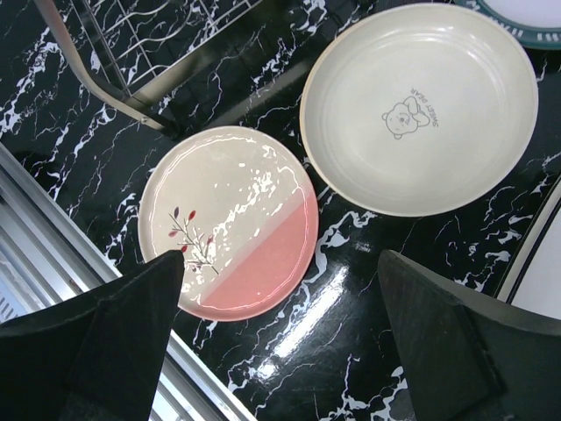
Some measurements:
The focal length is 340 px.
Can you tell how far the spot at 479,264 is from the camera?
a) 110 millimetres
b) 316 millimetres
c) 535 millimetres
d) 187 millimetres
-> b
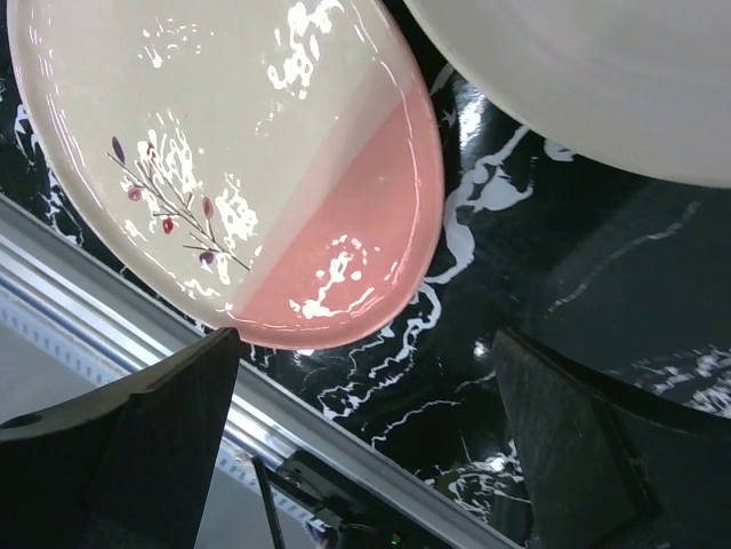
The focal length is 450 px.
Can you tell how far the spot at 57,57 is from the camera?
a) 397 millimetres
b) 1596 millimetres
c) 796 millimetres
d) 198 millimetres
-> d
